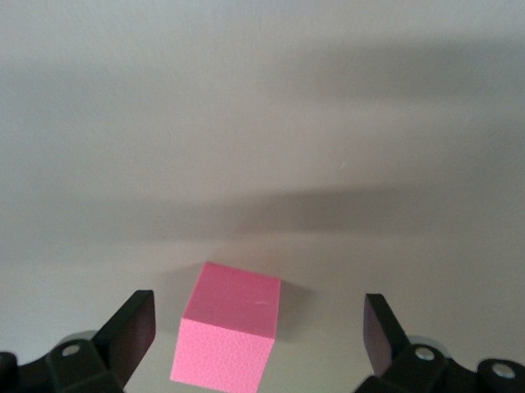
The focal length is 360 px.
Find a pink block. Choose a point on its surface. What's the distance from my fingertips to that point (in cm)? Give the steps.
Where the fingertips would meet: at (260, 311), depth ≈ 16.4 cm
Pink block: at (229, 320), depth ≈ 22.4 cm
Forward = object depth − fingertip depth = 22.4 − 16.4 = 6.0 cm
Right of the fingertips ≈ -2.3 cm
Down from the fingertips ≈ 2.9 cm
Total distance = √(forward² + right² + down²) = √(6.0² + (-2.3)² + 2.9²) = 7.0 cm
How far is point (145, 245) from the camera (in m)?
0.266
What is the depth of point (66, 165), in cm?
24.4
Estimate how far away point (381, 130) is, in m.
0.225
